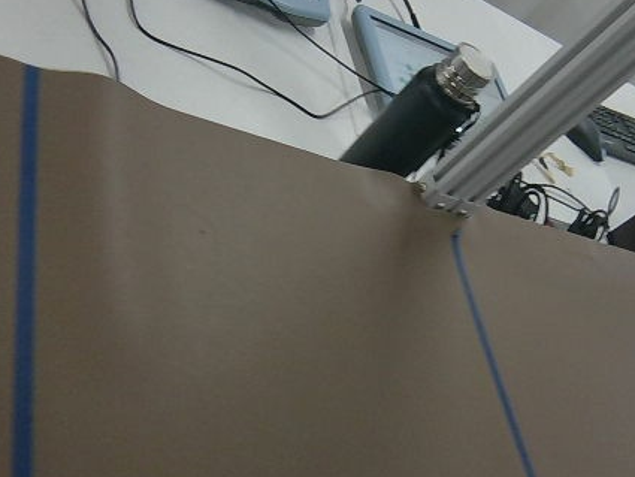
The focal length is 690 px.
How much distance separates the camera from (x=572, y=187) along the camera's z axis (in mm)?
1174

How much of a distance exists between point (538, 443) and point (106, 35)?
0.586 meters

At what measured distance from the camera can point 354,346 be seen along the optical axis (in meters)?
0.547

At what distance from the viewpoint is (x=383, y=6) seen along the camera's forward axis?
1130 mm

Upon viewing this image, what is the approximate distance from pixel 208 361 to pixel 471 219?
0.375 meters

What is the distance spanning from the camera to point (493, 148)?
2.085 feet

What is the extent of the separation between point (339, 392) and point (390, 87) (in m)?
0.546

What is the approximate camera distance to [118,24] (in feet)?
2.497

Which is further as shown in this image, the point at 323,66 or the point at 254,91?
the point at 323,66

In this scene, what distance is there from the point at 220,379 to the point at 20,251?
0.146 metres

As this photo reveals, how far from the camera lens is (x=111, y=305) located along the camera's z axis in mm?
453

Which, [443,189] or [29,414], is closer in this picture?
[29,414]

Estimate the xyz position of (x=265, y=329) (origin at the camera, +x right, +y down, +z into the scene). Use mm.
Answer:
(-38, 66, 508)

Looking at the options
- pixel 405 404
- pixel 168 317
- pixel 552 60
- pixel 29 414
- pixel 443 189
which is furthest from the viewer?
pixel 443 189

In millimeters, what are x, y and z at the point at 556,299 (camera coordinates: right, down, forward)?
(264, 68, 747)

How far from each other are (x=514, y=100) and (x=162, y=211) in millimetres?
321

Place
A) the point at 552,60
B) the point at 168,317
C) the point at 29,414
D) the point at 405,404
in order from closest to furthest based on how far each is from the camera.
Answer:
the point at 29,414
the point at 168,317
the point at 405,404
the point at 552,60

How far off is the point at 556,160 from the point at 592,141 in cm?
14.4

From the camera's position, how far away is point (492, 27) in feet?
4.439

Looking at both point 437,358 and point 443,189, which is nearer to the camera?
point 437,358

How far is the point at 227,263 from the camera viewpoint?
0.522 metres

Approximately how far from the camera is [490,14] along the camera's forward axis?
1.386 meters

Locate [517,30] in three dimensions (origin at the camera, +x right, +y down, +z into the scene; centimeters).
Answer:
(41.6, -43.2, 142.6)
